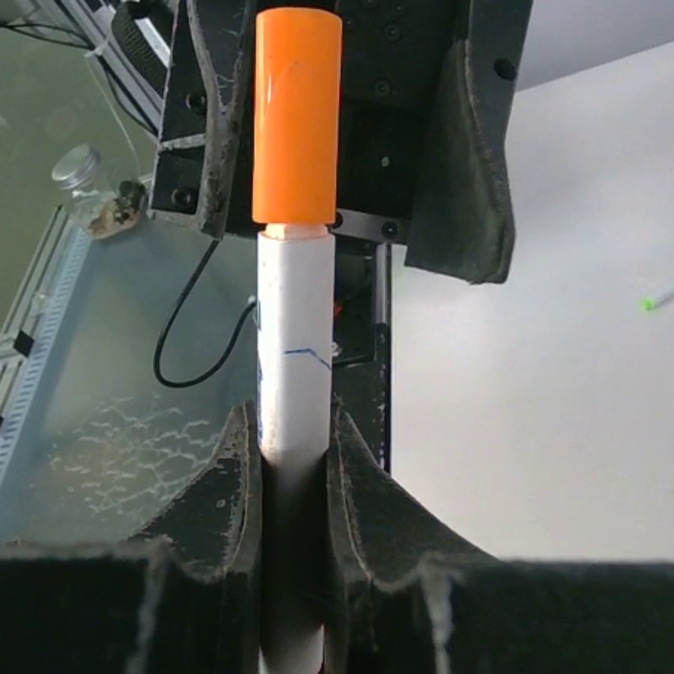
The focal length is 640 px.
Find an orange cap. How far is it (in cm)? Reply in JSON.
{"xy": [296, 118], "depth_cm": 9.1}
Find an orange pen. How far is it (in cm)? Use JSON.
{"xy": [295, 332], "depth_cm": 10.0}
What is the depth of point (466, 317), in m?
0.583
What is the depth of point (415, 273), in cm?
64.4
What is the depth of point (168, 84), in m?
0.198
